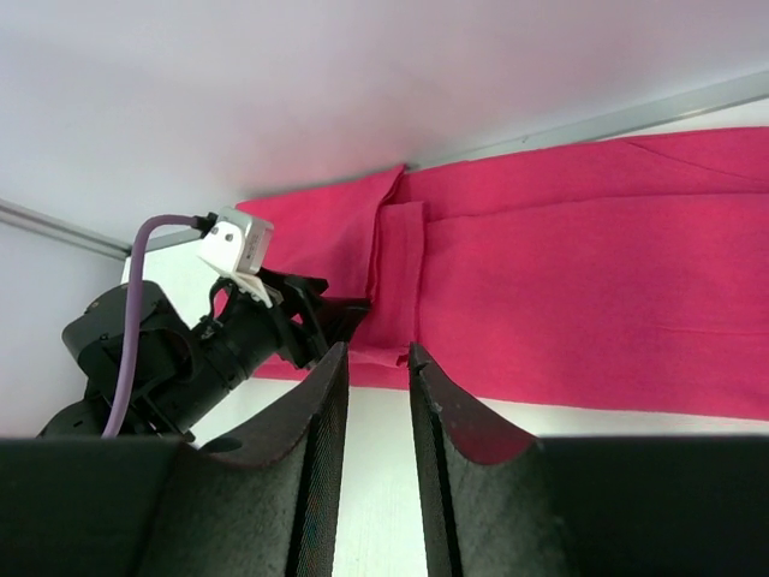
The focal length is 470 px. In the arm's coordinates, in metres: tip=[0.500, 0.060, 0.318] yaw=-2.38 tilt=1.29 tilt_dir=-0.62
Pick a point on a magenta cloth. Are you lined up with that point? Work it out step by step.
Magenta cloth: at (578, 275)
Going straight down, the gripper lands at: (571, 424)
Error right in the picture: about 0.026 m
Error up in the picture: about 0.122 m
Picture right, in the arm's axes = (cos(yaw), sin(yaw)) = (cos(-2.38), sin(-2.38)) = (-0.724, -0.690)
Picture up, in the arm's axes = (-sin(yaw), cos(yaw)) = (0.690, -0.724)
Move = error right * picture right + error up * picture up = 0.026 * (-0.724, -0.690) + 0.122 * (0.690, -0.724) = (0.065, -0.106) m
Goal = tip + move = (0.500, 0.060) + (0.065, -0.106) = (0.565, -0.046) m
Distance to move = sqrt(0.065^2 + (-0.106)^2) = 0.124 m
Lined up (within 0.02 m)? 0.124 >= 0.02, so no
